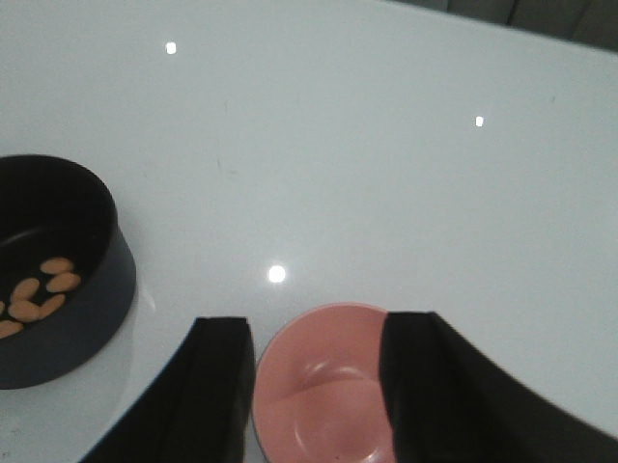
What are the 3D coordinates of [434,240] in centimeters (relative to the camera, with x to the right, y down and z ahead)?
(12.7, 2.0, 47.3)

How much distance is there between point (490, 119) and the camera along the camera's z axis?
59.4cm

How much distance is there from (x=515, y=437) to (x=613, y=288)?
1.494ft

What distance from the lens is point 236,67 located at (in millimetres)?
651

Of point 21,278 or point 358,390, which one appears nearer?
point 358,390

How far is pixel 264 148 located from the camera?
1.809ft

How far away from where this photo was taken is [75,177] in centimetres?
41.4

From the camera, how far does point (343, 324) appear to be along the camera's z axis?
1.169 ft

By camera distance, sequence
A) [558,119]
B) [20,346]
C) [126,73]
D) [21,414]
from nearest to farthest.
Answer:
[20,346] < [21,414] < [558,119] < [126,73]

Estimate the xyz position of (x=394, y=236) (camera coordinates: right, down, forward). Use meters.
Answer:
(0.088, 0.016, 0.475)

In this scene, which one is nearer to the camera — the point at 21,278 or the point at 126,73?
the point at 21,278

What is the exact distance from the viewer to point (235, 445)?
0.080 m

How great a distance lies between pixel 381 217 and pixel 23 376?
33.8 cm

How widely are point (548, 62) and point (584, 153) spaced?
186 mm

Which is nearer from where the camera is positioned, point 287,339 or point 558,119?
point 287,339

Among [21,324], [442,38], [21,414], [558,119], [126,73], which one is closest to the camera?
[21,414]

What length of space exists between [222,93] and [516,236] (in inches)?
15.38

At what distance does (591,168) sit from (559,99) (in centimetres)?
12.5

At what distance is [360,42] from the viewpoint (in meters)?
0.694

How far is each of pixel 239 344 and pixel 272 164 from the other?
1.455 ft

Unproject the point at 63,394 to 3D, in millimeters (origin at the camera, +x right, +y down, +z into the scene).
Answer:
(-186, 133, 367)

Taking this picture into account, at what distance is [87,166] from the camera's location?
52.4cm

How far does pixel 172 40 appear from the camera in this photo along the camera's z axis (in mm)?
686
